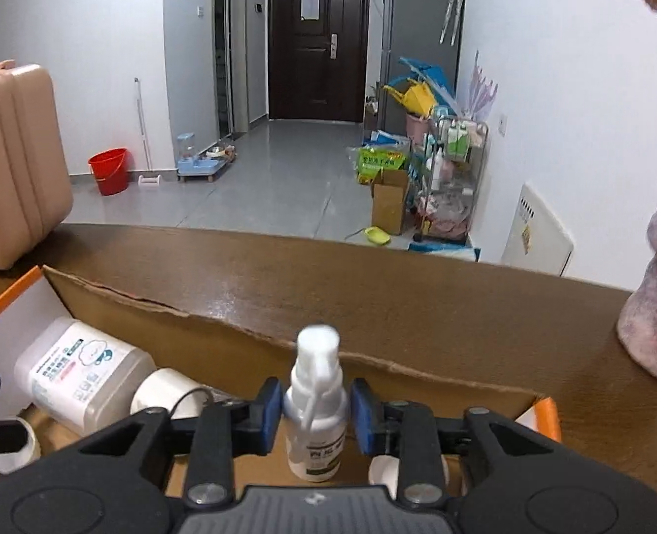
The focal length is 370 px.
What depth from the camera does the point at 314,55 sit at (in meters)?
3.856

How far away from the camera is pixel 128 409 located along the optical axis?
0.170 meters

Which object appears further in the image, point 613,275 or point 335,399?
point 613,275

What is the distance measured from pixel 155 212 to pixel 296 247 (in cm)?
210.4

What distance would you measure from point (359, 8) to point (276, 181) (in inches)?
105.11

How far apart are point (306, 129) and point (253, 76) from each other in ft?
2.909

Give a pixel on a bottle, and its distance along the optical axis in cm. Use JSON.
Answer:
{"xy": [316, 417], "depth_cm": 11.9}

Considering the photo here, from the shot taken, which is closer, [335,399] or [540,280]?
[335,399]

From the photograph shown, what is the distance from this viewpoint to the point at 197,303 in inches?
11.34

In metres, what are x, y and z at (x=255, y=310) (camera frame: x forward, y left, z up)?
(0.285, 0.058, -0.034)

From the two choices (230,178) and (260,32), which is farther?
(260,32)

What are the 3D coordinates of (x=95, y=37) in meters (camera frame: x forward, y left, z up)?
(1.890, 1.669, 1.746)

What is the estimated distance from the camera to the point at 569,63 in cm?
76.2

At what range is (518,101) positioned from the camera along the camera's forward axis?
1.177m

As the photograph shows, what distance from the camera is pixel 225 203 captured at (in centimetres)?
224.5

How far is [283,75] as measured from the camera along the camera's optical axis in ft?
13.171

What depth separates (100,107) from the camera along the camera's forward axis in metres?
2.209

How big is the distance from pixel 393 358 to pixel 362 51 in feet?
14.424
